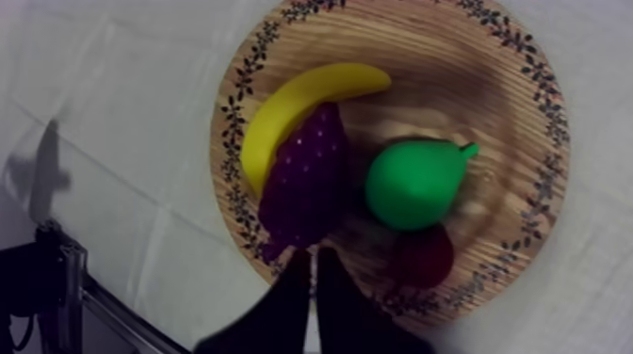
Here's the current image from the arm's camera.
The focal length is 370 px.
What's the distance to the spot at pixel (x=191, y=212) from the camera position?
34.3 cm.

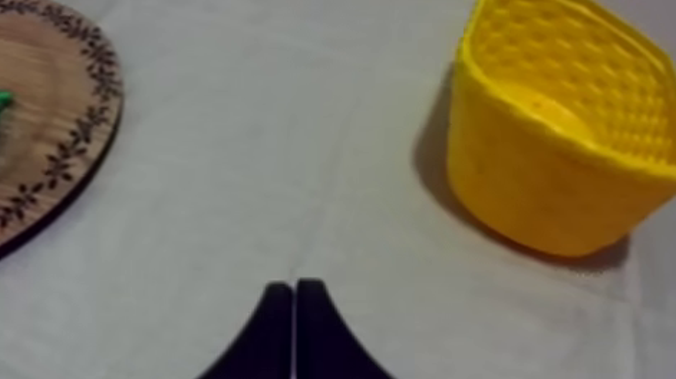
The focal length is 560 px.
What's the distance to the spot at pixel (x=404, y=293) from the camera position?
32.1 cm.

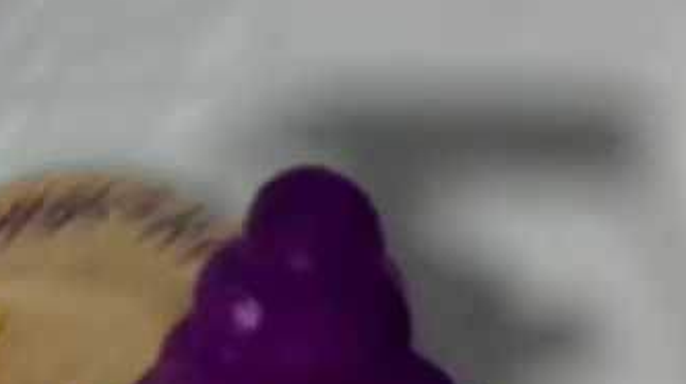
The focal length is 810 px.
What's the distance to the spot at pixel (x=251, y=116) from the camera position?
37.9 cm.

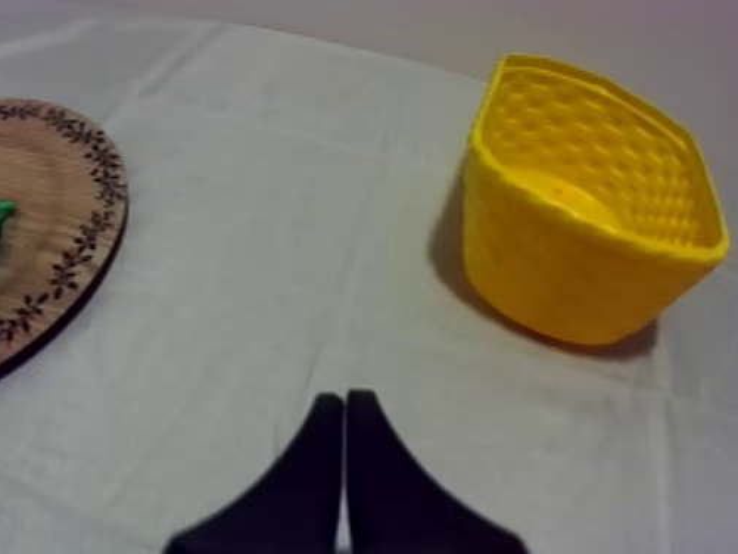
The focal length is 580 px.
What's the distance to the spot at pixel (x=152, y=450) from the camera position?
25.9 cm.

